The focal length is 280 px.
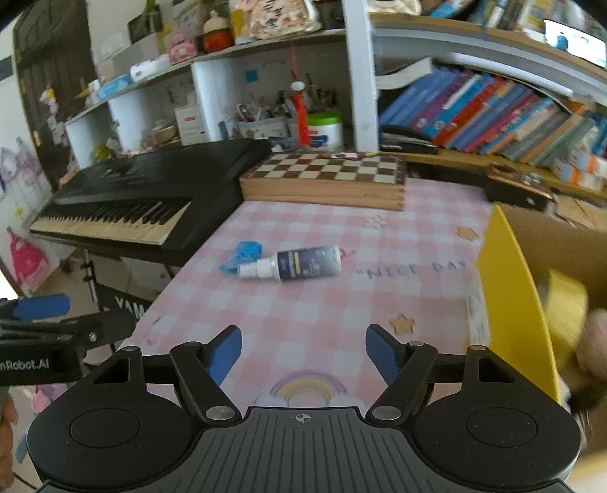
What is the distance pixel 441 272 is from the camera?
1.014 ft

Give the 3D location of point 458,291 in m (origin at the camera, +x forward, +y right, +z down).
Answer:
(0.281, 0.170, 0.032)

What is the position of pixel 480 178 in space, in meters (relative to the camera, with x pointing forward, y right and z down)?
(0.474, 0.351, -0.170)

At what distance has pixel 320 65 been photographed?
65.0cm

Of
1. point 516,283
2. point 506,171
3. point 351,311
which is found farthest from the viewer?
point 506,171

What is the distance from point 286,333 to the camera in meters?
0.270

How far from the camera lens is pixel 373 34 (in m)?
0.440

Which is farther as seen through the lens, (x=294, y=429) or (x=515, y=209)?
(x=515, y=209)

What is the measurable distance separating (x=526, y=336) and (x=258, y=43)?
0.659 metres

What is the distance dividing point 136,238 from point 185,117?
17.96 inches

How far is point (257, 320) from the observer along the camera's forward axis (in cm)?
28.7

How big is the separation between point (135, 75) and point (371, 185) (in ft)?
2.482

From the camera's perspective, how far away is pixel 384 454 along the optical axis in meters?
0.044

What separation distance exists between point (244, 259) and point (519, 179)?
464 mm

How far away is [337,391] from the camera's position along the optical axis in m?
0.217

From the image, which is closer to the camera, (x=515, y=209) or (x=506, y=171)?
(x=515, y=209)

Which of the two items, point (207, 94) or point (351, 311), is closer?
point (351, 311)

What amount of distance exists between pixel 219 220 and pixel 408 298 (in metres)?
0.326

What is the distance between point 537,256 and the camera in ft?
0.671

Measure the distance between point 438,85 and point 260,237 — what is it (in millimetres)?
469

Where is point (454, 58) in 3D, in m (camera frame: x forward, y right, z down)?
(0.372, 0.278, -0.382)

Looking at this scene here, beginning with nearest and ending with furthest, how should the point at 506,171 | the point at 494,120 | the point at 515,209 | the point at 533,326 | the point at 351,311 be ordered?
1. the point at 533,326
2. the point at 515,209
3. the point at 351,311
4. the point at 506,171
5. the point at 494,120

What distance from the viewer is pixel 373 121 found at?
47.4cm
